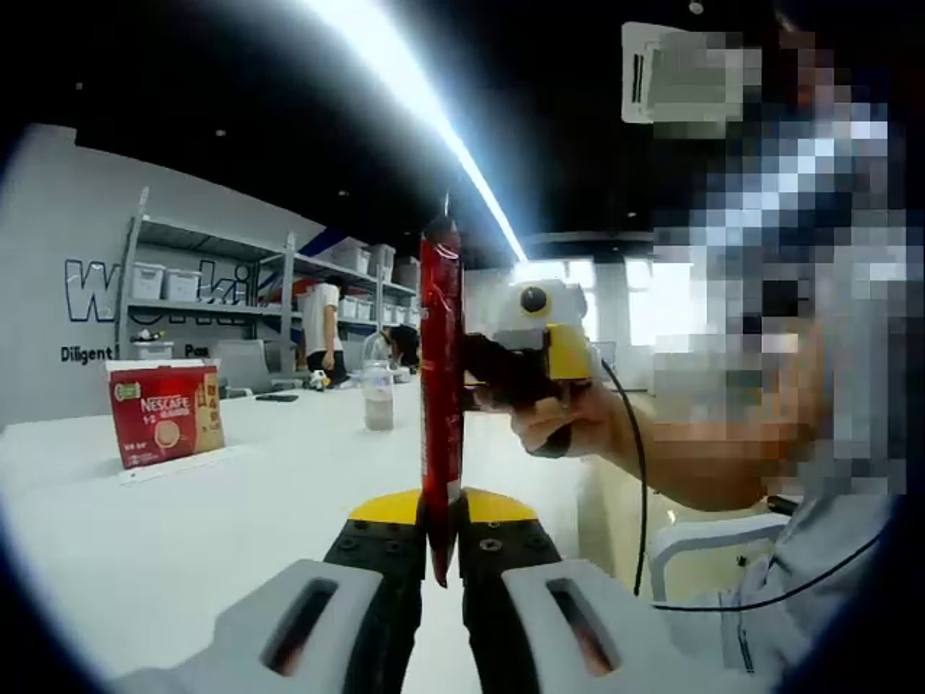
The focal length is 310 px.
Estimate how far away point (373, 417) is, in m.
0.70
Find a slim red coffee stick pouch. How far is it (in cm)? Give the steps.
Pixel: (441, 263)
Opposite edges: (422, 401), (460, 401)
Apparent span = 460 - 422 = 38 px
Physical span ~ 1.2 cm
Distance = focal length * physical span / apparent span = 310 * 1.2 / 38 = 9.8 cm
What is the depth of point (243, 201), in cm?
234.6
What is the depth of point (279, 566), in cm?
19.8
